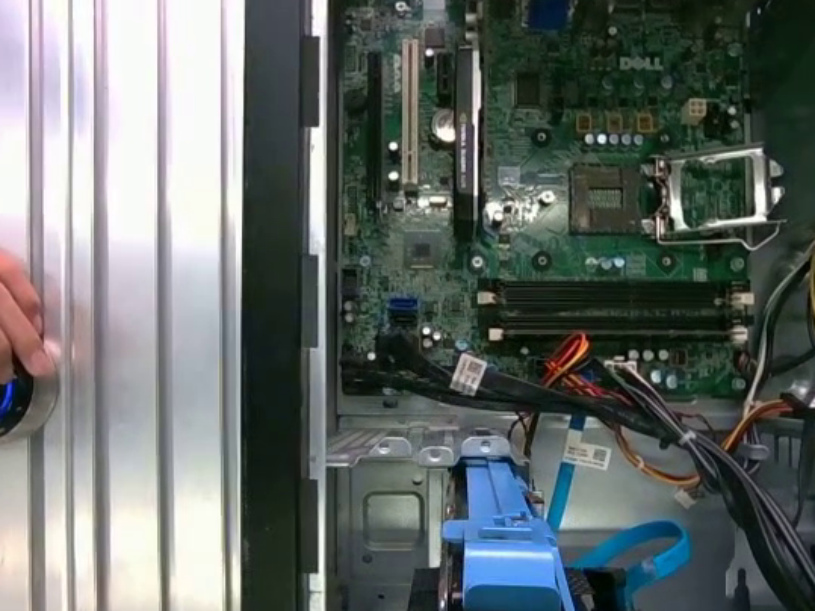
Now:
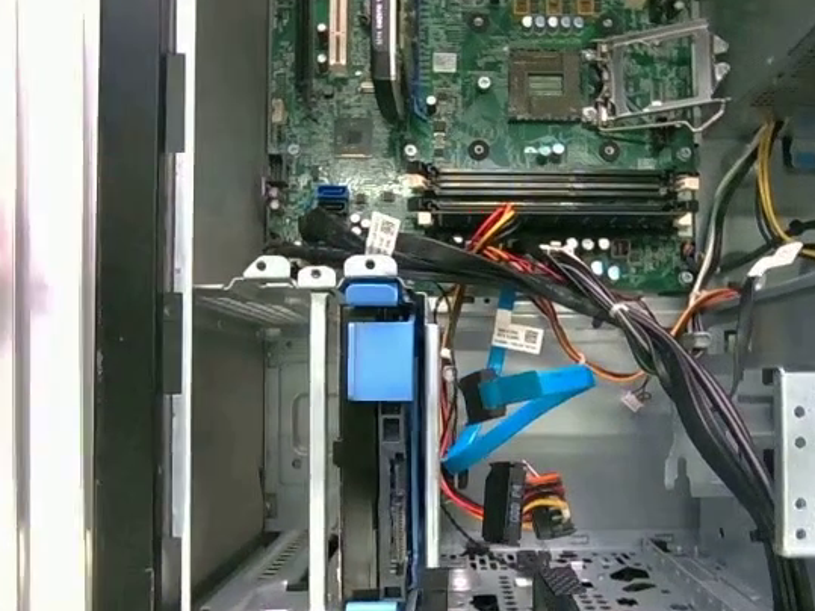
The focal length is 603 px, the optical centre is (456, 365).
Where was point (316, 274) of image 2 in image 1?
[435, 453]
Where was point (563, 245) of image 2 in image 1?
[626, 360]
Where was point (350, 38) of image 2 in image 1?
[419, 155]
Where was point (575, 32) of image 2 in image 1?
[634, 147]
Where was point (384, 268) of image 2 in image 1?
[498, 448]
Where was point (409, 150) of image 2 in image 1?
[476, 262]
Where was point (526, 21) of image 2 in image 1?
[588, 139]
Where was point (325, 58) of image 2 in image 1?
[398, 176]
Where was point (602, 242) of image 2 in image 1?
[661, 354]
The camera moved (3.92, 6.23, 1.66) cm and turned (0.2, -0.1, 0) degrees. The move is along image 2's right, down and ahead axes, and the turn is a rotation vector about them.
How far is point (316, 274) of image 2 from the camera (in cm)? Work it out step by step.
Same point in image 1: (435, 453)
Lens distortion: small
Without the rotation = (435, 453) rotated by (-0.2, 0.1, 0) degrees = (436, 455)
Disparity in y = 455 - 274 = 181 px
Pixels from centre = 455 - 365 = 90 px
Depth = (focal length × move down - pixels from centre × move ahead) / disparity = (603 × 6.23 - 90 × 1.66) / 181 = (3756.69 - 149.4) / 181 = 3607.29 / 181 = 19.9 cm
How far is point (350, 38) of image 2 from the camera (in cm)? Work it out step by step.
Same point in image 1: (419, 155)
Lens distortion: small
Without the rotation = (419, 155) rotated by (-0.2, 0.1, 0) degrees = (420, 157)
Disparity in y = 157 - 38 = 119 px
Pixels from centre = 157 - 365 = -208 px
Depth = (focal length × move down - pixels from centre × move ahead) / disparity = (603 × 6.23 - (-208) × 1.66) / 119 = (3756.69 - (-345.28)) / 119 = 4101.97 / 119 = 34.5 cm
